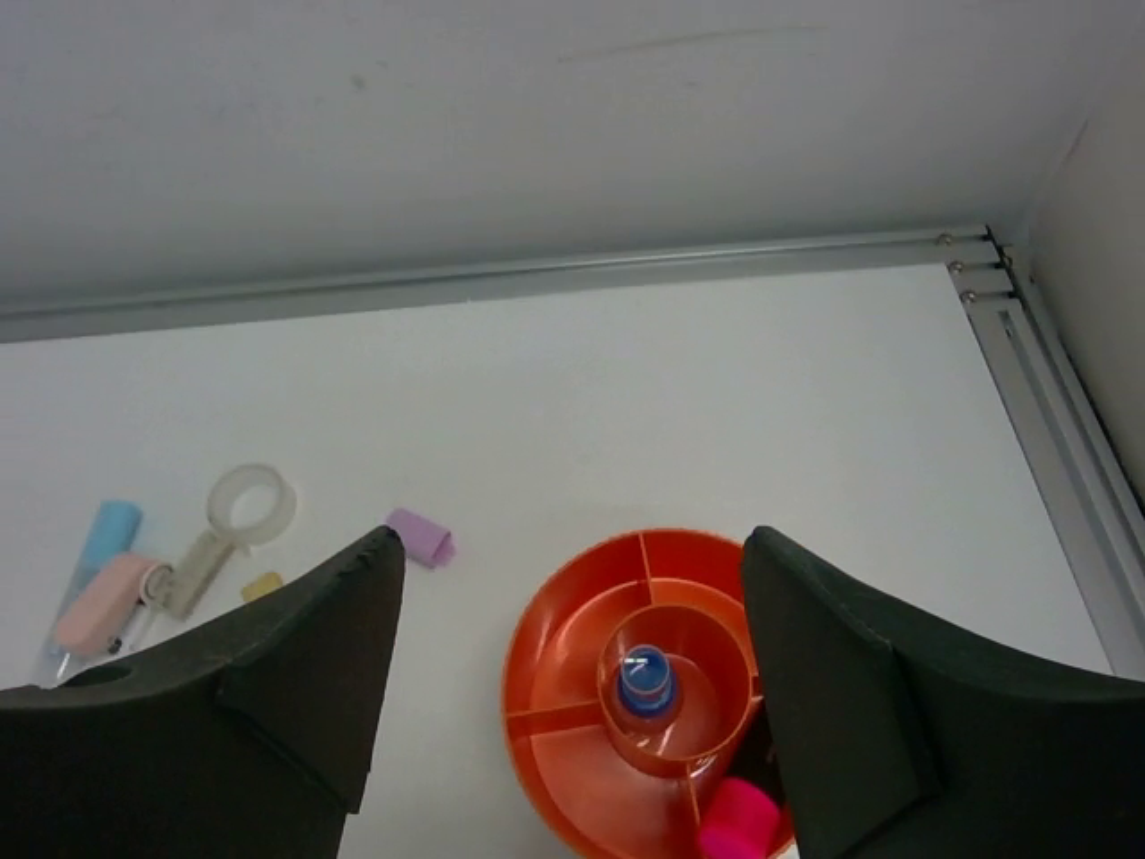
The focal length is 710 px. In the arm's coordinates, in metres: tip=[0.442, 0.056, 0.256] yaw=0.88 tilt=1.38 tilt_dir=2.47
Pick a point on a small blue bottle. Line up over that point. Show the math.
Small blue bottle: at (648, 679)
Spot straight below the gripper: (603, 688)
Offset right in the image ≈ 0.017 m
Offset up in the image ≈ -0.004 m
Image right, in the arm's axes = (cos(yaw), sin(yaw)) = (cos(0.88), sin(0.88)) = (0.637, 0.771)
Image up, in the arm's axes = (-sin(yaw), cos(yaw)) = (-0.771, 0.637)
Move = offset right · image right + offset up · image up = 0.017 · (0.637, 0.771) + (-0.004) · (-0.771, 0.637) = (0.014, 0.011) m
Goal = tip + move = (0.442, 0.056) + (0.014, 0.011) = (0.456, 0.067) m
Length of the move = √(0.014² + 0.011²) = 0.018 m
Lined up before moving (within 0.02 m)? 0.018 < 0.02, so yes
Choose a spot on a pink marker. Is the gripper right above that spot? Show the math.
Pink marker: at (737, 827)
Spot straight below the gripper: (603, 688)
Offset right in the image ≈ 0.049 m
Offset up in the image ≈ -0.049 m
Image right, in the arm's axes = (cos(yaw), sin(yaw)) = (cos(0.88), sin(0.88)) = (0.637, 0.771)
Image up, in the arm's axes = (-sin(yaw), cos(yaw)) = (-0.771, 0.637)
Move = offset right · image right + offset up · image up = 0.049 · (0.637, 0.771) + (-0.049) · (-0.771, 0.637) = (0.069, 0.007) m
Goal = tip + move = (0.442, 0.056) + (0.069, 0.007) = (0.511, 0.063) m
Length of the move = √(0.069² + 0.007²) = 0.069 m
Lined up (within 0.02 m)? 0.069 ≥ 0.02, so no
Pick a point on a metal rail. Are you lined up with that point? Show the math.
Metal rail: at (537, 278)
Spot straight below the gripper: (603, 688)
Offset right in the image ≈ -0.050 m
Offset up in the image ≈ 0.339 m
Image right, in the arm's axes = (cos(yaw), sin(yaw)) = (cos(0.88), sin(0.88)) = (0.637, 0.771)
Image up, in the arm's axes = (-sin(yaw), cos(yaw)) = (-0.771, 0.637)
Move = offset right · image right + offset up · image up = -0.050 · (0.637, 0.771) + 0.339 · (-0.771, 0.637) = (-0.293, 0.177) m
Goal = tip + move = (0.442, 0.056) + (-0.293, 0.177) = (0.149, 0.233) m
Length of the move = √((-0.293)² + 0.177²) = 0.342 m
Lined up (within 0.02 m)? 0.342 ≥ 0.02, so no
